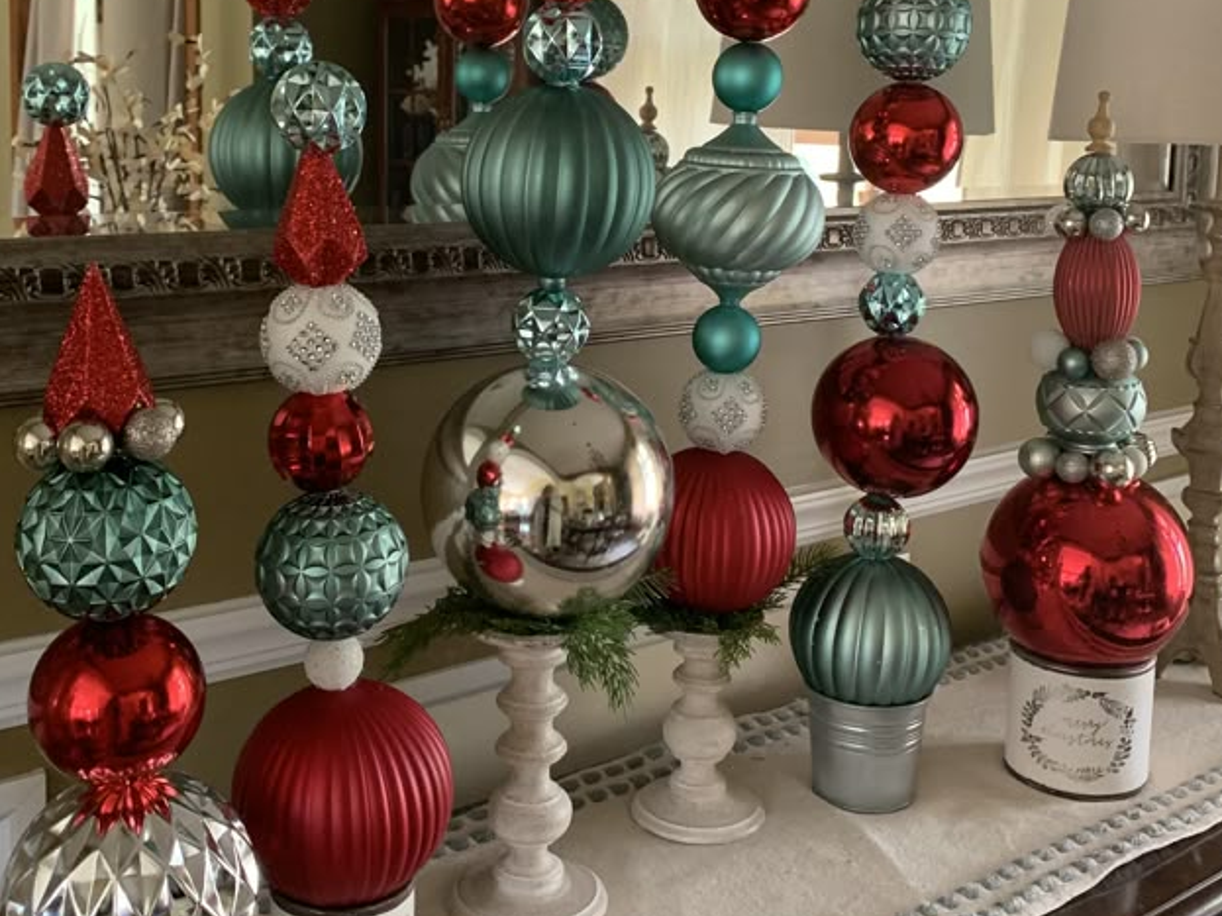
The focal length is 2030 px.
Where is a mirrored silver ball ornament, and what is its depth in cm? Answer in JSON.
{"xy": [548, 493], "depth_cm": 126.1}
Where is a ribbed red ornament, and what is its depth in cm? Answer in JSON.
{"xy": [344, 793], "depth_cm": 117.9}
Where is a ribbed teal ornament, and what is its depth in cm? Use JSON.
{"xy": [558, 181], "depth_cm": 124.2}
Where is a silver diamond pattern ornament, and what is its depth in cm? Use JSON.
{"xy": [128, 909], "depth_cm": 107.2}
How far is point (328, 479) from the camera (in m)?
1.204
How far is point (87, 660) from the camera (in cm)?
107.6
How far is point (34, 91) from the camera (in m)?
1.305
